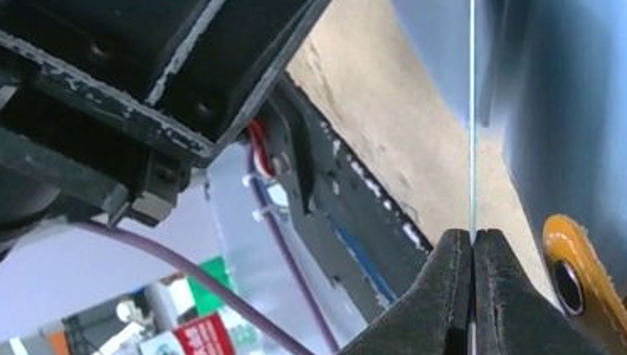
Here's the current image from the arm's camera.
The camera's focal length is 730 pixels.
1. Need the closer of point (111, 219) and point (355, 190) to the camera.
point (111, 219)
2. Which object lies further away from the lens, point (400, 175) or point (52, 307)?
point (52, 307)
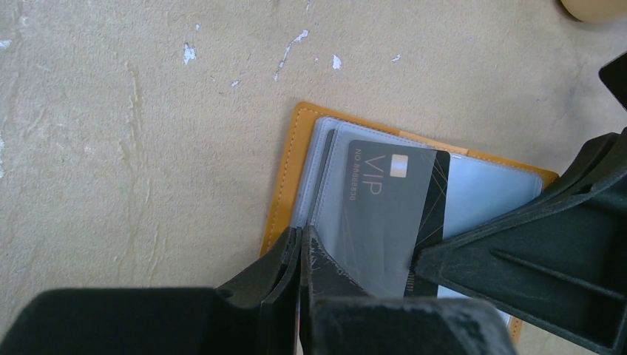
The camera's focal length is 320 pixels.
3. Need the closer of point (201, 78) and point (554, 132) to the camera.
point (201, 78)
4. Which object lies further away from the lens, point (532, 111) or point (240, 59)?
point (532, 111)
